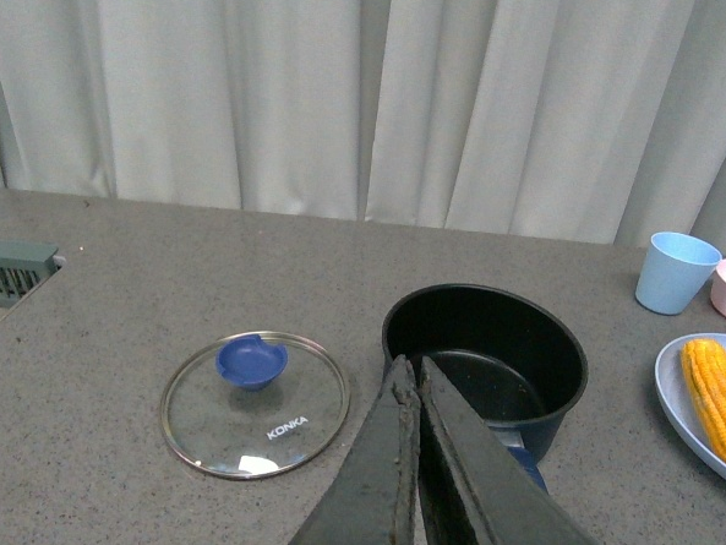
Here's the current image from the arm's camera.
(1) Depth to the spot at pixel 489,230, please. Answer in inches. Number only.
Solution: 29.7
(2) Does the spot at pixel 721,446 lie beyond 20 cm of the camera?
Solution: Yes.
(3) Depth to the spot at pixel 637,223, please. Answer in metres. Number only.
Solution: 0.758
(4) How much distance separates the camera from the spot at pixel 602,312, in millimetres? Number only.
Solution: 598
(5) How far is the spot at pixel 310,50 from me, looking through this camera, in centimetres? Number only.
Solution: 62.9
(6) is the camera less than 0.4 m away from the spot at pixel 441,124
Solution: No.
